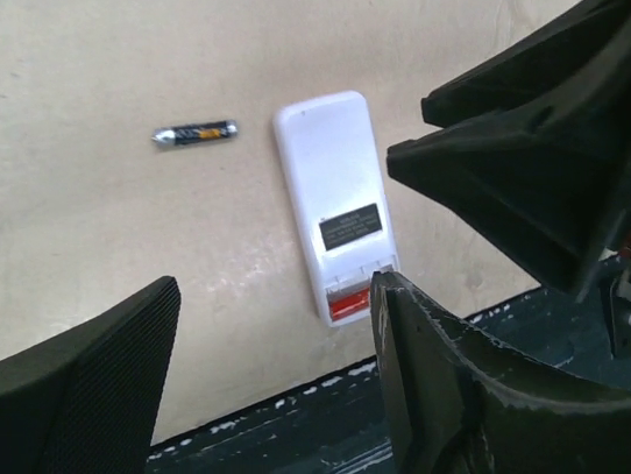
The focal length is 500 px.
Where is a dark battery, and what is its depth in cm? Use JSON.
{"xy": [182, 135], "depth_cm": 26.0}
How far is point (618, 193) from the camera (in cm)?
11.4
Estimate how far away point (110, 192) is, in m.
0.26
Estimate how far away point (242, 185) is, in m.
0.28
